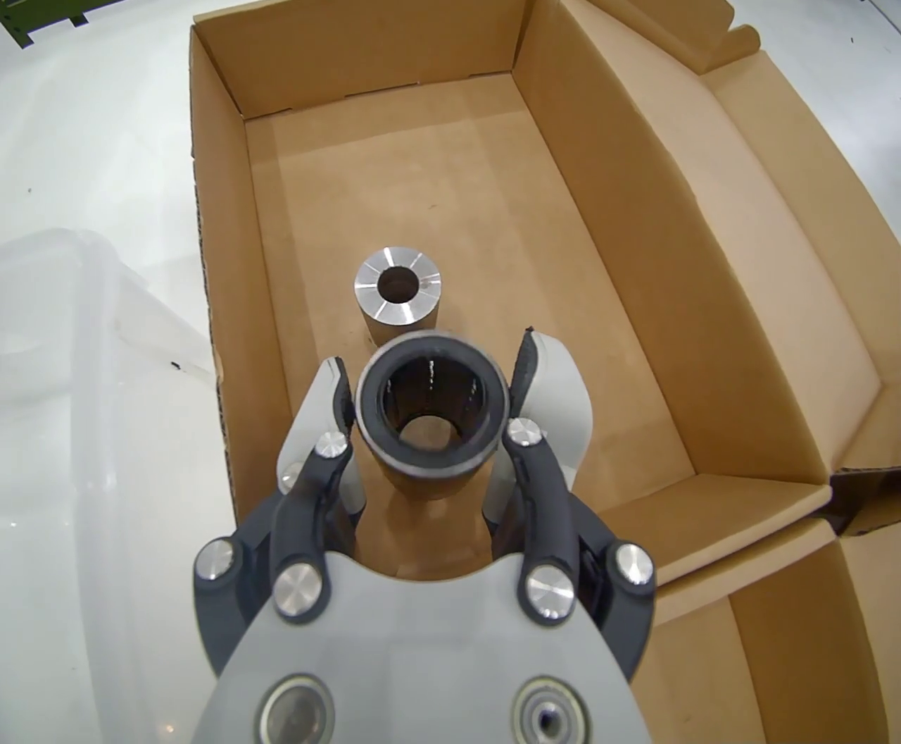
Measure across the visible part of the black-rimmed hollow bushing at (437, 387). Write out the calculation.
Actual span ≈ 4.7 cm
Opposite edges: (405, 475), (456, 338)
Apparent span = sqrt((456 - 405)^2 + (475 - 338)^2) = 146 px
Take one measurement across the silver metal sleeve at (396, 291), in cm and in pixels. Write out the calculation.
Actual span ≈ 3.6 cm
Opposite edges: (358, 304), (440, 277)
Apparent span = sqrt((440 - 358)^2 + (304 - 277)^2) = 86 px
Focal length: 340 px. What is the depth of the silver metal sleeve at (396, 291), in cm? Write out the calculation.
Distance from the camera = focal length * actual span / apparent span = 340 * 3.6 / 86 = 14.2 cm
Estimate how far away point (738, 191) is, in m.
0.172
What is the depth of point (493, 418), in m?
0.103
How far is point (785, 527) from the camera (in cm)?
11.1
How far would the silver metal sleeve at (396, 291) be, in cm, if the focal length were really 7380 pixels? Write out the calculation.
Distance from the camera = focal length * actual span / apparent span = 7380 * 3.6 / 86 = 308.9 cm
